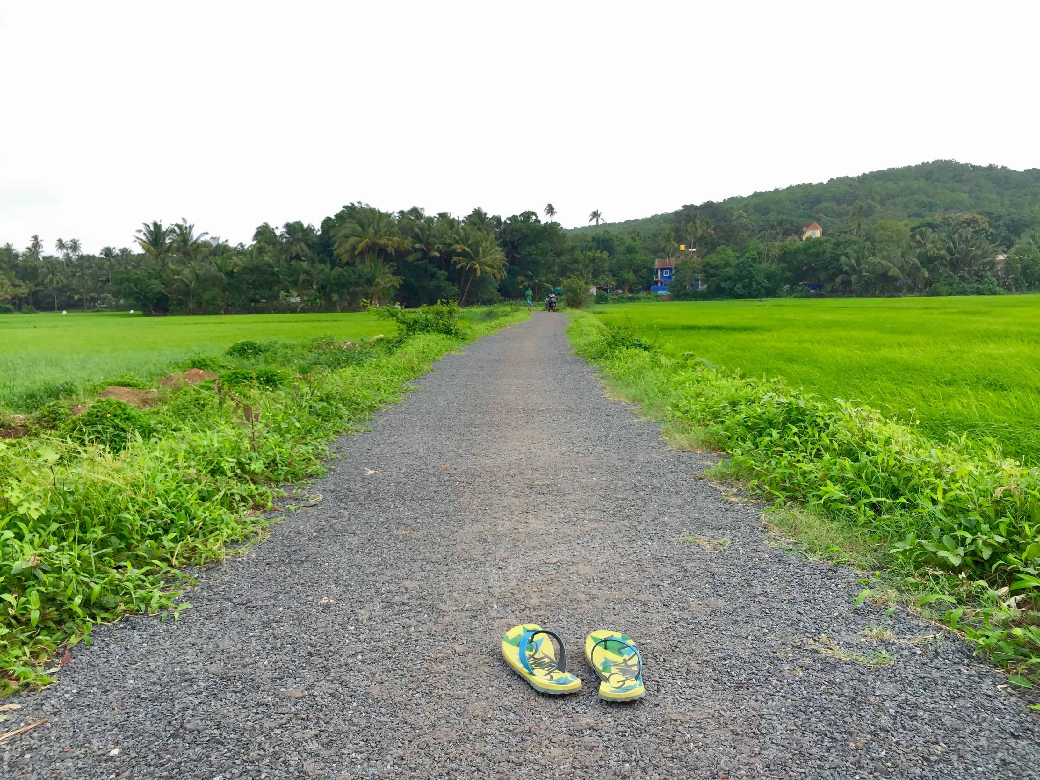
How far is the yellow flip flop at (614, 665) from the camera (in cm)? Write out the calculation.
Edge pixels: (614, 631), (614, 701)
Physical size: about 24.1 cm
Apparent size = 701 - 631 = 70 px
Focal length: about 640 px
Distance from the camera = focal length * physical size / apparent size = 640 * 24.1 / 70 = 220.3 cm
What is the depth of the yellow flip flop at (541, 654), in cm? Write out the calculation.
Edge pixels: (506, 633), (580, 688)
Physical size: about 32.4 cm
Apparent size = sqrt((580 - 506)^2 + (688 - 633)^2) = 92 px
Distance from the camera = focal length * physical size / apparent size = 640 * 32.4 / 92 = 225.4 cm
